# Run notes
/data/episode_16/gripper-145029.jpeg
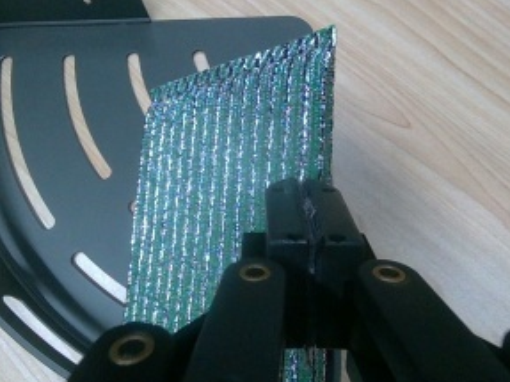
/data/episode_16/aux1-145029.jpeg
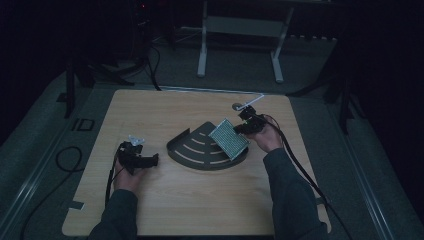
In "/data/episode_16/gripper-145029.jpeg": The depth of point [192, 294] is 15.2 cm.
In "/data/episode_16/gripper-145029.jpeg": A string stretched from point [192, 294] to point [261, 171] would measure 5.7 cm.
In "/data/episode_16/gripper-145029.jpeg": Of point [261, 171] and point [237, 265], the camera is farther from point [261, 171].
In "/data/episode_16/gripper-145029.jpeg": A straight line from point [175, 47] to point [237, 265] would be 19.6 cm long.
